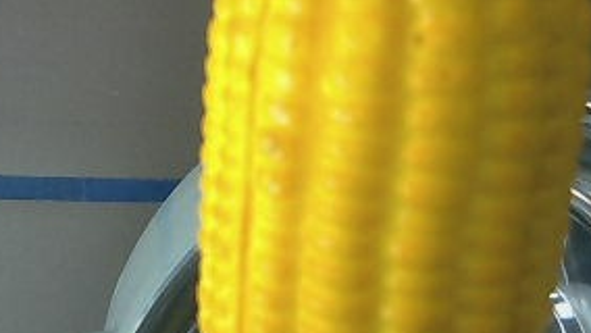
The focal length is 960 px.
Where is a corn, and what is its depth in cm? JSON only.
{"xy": [400, 32], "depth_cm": 10.6}
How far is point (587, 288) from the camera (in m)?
0.367
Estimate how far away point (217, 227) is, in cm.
12.4
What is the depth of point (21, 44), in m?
0.390
